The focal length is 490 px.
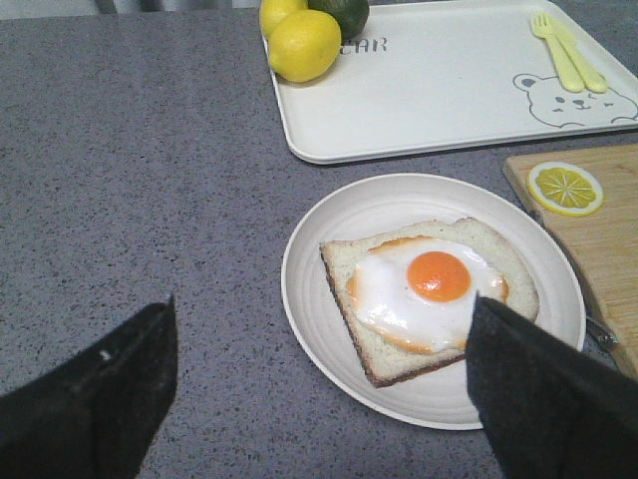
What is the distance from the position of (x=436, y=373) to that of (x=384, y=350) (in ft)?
0.13

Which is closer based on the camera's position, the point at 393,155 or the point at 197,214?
the point at 197,214

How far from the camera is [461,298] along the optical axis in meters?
0.32

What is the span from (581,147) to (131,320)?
47.5cm

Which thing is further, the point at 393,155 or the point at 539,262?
the point at 393,155

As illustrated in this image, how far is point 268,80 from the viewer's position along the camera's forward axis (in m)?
0.52

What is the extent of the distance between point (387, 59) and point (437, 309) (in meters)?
0.34

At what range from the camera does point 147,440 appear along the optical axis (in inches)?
3.55

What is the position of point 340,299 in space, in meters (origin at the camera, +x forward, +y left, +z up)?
(0.325, -0.014, -0.055)

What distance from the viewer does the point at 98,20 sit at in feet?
1.97

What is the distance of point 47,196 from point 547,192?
40.7 cm

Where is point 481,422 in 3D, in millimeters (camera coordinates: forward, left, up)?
(100, -33, -42)

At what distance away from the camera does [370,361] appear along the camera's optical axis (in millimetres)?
297

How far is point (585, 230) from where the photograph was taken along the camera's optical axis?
37.3 centimetres

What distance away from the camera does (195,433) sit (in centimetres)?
28.5

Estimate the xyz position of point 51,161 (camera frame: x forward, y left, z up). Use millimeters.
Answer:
(434, 236, 49)

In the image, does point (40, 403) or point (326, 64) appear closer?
point (40, 403)

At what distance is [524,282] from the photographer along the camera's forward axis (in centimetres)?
33.7

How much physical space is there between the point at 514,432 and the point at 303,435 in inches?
8.71

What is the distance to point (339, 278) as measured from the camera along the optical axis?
0.34 metres

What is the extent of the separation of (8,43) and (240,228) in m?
0.40

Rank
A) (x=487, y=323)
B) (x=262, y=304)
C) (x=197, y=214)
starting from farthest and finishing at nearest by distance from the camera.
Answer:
(x=197, y=214) → (x=262, y=304) → (x=487, y=323)

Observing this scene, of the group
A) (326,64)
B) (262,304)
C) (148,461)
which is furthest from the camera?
(326,64)
